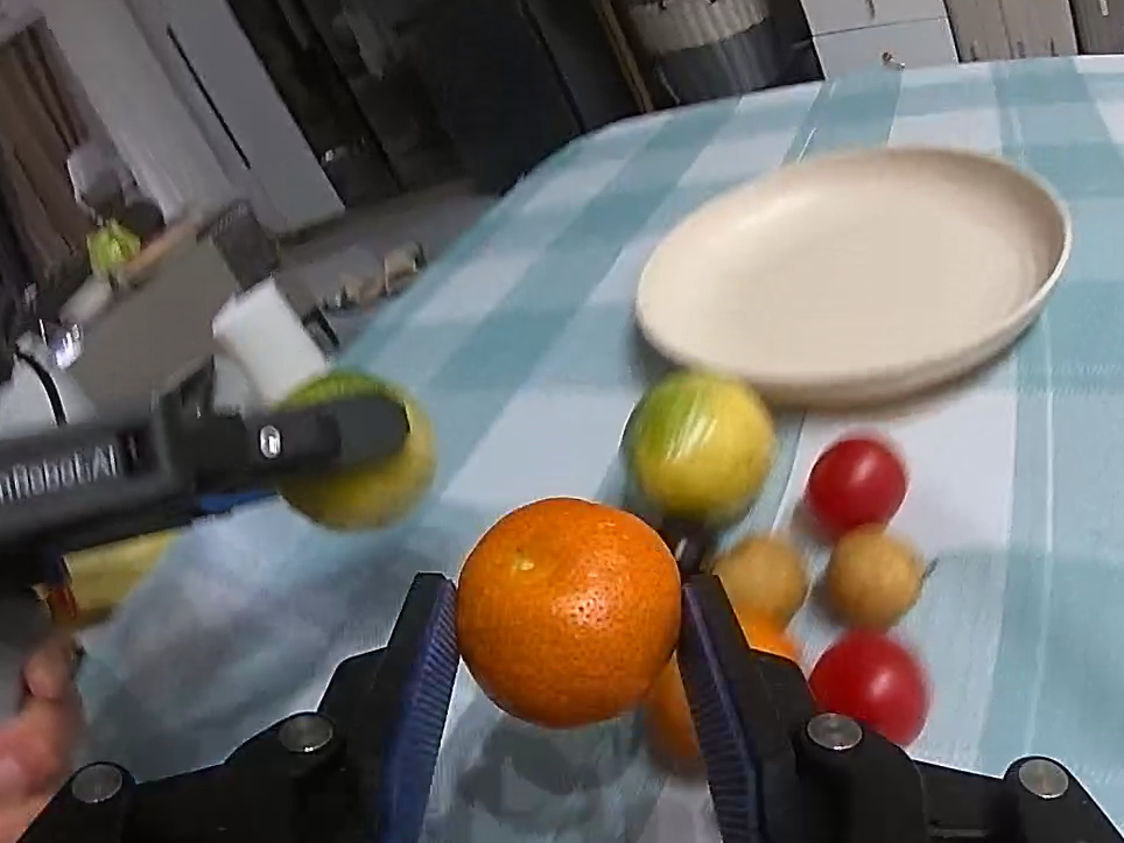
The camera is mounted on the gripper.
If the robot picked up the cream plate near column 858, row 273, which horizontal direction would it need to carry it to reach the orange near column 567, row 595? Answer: left
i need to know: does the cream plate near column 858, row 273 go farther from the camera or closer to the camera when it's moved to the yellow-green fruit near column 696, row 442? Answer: closer
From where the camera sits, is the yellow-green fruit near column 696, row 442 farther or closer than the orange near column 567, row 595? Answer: farther
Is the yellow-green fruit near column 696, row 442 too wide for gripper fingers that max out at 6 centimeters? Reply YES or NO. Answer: NO
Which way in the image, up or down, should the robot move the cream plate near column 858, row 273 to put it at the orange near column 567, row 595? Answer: down
